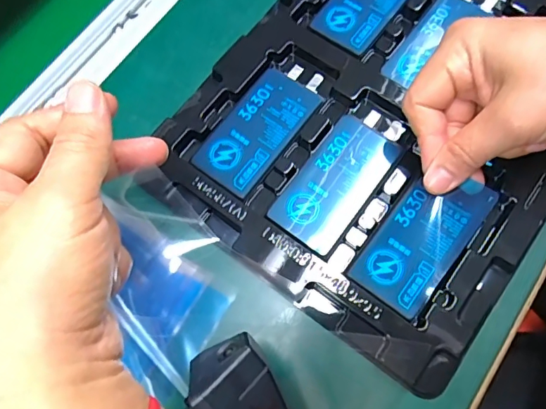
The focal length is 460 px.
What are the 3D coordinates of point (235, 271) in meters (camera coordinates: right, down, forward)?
(-0.022, 0.039, 0.270)

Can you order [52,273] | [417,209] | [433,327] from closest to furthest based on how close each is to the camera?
[52,273] < [433,327] < [417,209]

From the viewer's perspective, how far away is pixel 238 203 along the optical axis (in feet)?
0.889

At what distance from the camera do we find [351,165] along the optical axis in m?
0.281

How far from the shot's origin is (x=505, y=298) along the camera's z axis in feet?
0.841

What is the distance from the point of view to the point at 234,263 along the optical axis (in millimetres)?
271

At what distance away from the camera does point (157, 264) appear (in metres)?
0.273

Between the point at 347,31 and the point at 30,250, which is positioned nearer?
the point at 30,250

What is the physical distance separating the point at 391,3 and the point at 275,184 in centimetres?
15.3

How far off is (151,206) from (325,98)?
12.8cm

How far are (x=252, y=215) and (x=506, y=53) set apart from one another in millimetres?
153

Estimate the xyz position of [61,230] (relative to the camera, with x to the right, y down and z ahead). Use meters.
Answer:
(-0.067, 0.008, 0.149)

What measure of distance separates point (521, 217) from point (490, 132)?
0.217ft

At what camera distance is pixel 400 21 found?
318 millimetres

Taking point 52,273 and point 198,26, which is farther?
point 198,26

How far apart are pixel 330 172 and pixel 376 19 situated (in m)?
0.117

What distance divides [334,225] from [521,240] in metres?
0.104

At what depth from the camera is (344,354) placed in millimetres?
253

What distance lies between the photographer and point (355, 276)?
0.846ft

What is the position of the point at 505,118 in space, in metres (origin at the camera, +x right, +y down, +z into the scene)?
(0.110, -0.041, 0.217)

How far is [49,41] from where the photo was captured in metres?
0.535

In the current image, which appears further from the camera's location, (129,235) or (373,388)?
(129,235)

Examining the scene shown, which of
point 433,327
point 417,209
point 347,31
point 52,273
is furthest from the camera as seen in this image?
point 347,31
